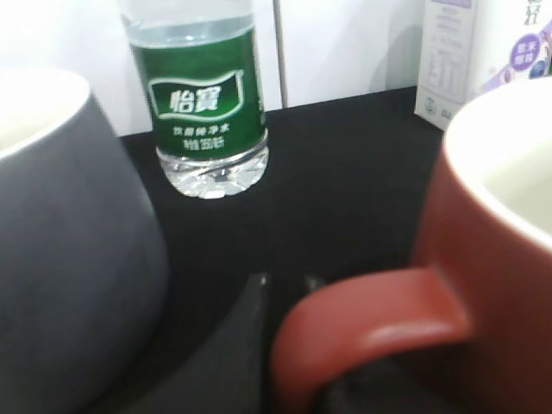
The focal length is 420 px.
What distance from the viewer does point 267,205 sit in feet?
0.680

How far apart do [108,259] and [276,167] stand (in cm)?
13.4

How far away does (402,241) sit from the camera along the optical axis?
179 millimetres

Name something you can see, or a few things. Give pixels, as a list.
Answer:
- red cup (500, 260)

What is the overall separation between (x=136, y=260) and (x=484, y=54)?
198 mm

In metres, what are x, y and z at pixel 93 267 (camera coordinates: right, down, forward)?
(-0.048, 0.020, 0.111)

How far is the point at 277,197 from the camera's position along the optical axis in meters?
0.213

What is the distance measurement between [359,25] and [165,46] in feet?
0.522

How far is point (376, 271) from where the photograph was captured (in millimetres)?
166

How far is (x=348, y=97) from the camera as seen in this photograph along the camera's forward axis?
0.312m

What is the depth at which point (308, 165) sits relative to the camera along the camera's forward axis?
0.237m

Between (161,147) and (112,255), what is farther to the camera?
(161,147)

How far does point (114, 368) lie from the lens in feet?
0.420

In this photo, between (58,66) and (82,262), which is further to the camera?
(58,66)

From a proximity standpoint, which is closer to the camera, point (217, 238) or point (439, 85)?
point (217, 238)

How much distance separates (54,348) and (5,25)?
0.217 m

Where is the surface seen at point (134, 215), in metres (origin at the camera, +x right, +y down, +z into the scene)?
(-0.043, 0.007, 0.128)

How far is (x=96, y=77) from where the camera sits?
0.269m
